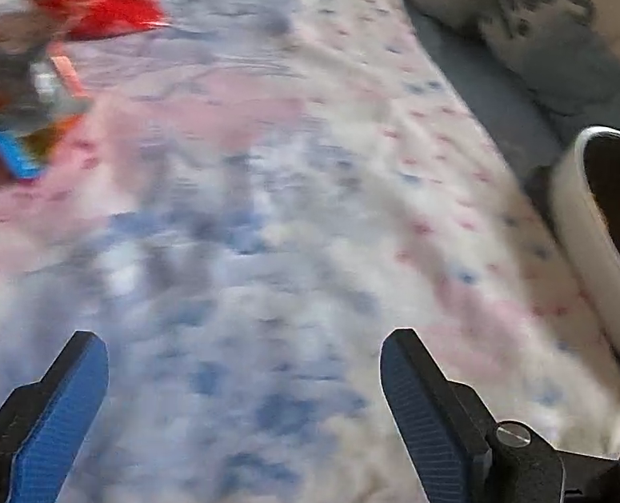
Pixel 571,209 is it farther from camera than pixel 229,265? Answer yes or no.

Yes

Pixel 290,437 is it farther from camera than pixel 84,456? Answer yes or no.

Yes

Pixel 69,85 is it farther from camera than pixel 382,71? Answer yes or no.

No

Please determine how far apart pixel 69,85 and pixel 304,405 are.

Roughly 15.6 cm

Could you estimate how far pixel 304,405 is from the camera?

Roughly 16.0 cm

